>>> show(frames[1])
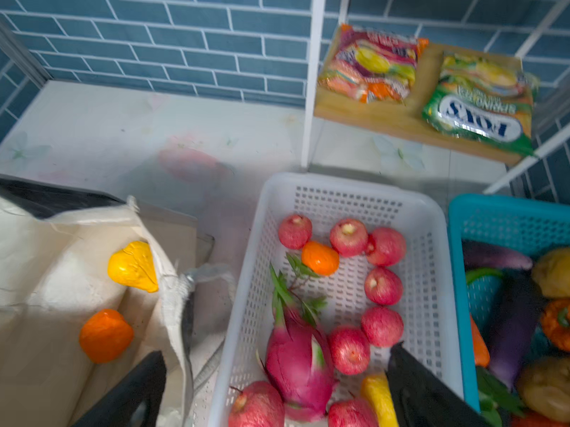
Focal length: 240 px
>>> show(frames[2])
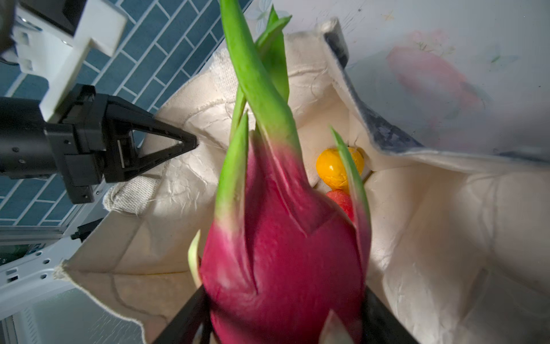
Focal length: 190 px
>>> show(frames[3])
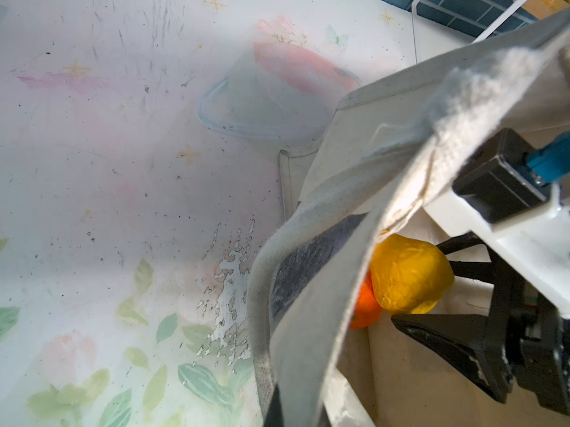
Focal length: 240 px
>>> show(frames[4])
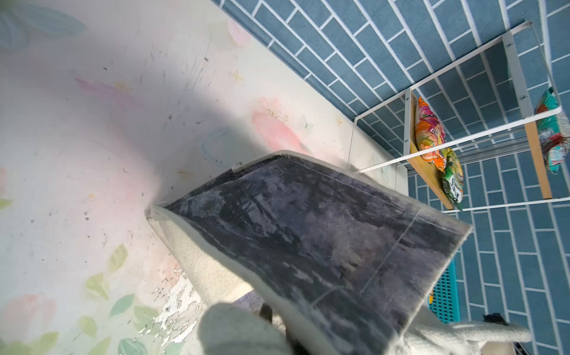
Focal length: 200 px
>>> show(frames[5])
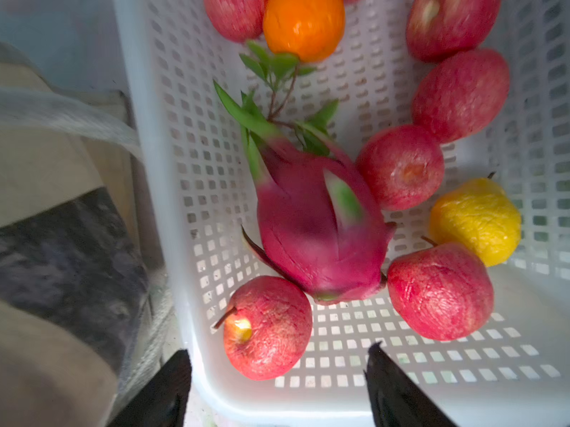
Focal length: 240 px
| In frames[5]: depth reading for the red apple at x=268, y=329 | 5.5 inches |
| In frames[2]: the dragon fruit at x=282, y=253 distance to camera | 2.8 inches |
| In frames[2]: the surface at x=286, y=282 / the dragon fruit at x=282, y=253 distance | 0.4 inches |
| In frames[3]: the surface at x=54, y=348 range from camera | 8.1 inches |
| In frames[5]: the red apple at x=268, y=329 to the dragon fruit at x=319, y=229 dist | 2.5 inches |
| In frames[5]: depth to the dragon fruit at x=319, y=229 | 5.7 inches |
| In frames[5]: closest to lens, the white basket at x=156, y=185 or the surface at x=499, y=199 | The white basket at x=156, y=185 |
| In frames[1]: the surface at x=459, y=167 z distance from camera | 20.6 inches |
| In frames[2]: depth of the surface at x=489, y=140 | 11.6 inches |
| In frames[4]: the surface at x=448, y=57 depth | 18.3 inches |
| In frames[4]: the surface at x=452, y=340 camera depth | 9.4 inches |
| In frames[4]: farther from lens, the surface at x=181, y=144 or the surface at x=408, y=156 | The surface at x=408, y=156 |
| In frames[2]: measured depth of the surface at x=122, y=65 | 17.6 inches |
